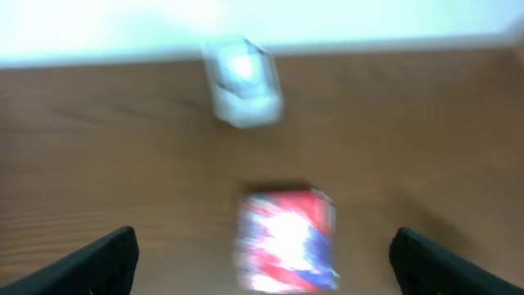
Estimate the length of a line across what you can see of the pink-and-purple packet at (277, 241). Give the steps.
Physical size: about 14.0 cm
Opposite edges: (237, 244), (330, 239)
Size in pixels = sqrt((330 - 237)^2 + (244 - 239)^2) = 93 px
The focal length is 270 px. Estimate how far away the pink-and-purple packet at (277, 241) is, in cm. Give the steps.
Distance = focal length * physical size / size in pixels = 270 * 14.0 / 93 = 40.6 cm
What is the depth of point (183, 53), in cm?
51.5
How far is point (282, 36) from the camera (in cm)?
53.4
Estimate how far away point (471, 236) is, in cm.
48.3
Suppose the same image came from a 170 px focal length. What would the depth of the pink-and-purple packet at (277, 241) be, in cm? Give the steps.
Distance = focal length * physical size / size in pixels = 170 * 14.0 / 93 = 25.6 cm
